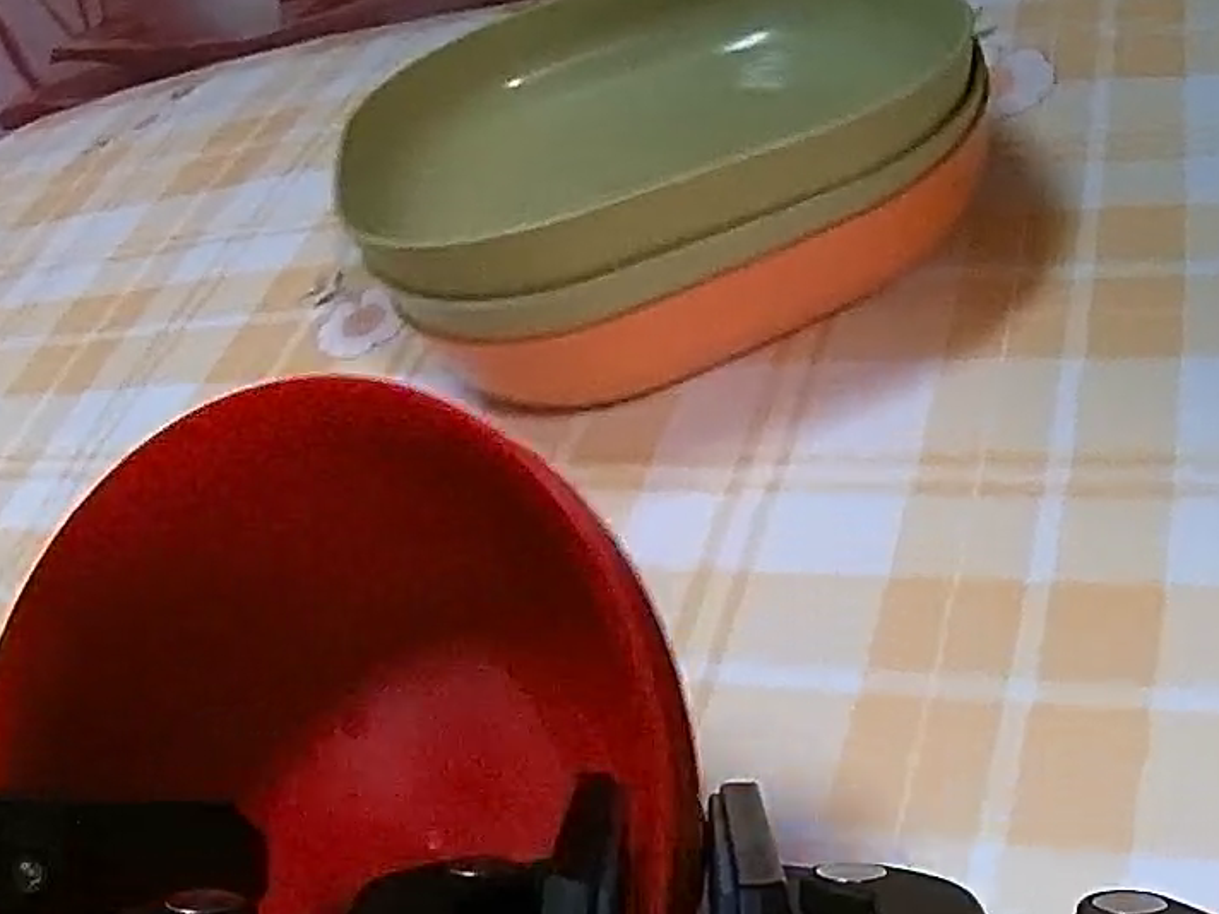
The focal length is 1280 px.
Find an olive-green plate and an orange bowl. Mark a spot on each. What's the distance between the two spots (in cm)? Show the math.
Olive-green plate: pixel (615, 122), depth ≈ 34.6 cm
Orange bowl: pixel (605, 362), depth ≈ 26.7 cm
Offset across the image ≈ 7.8 cm
Depth offset = 34.6 - 26.7 = 7.9 cm
Total distance = sqrt(offset across the image^2 + depth offset^2) = sqrt(7.8^2 + 7.9^2) = 11.1 cm
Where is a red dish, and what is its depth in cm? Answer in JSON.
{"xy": [329, 610], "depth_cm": 19.2}
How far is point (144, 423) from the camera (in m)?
0.356
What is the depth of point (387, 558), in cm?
18.8
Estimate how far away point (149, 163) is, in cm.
49.8
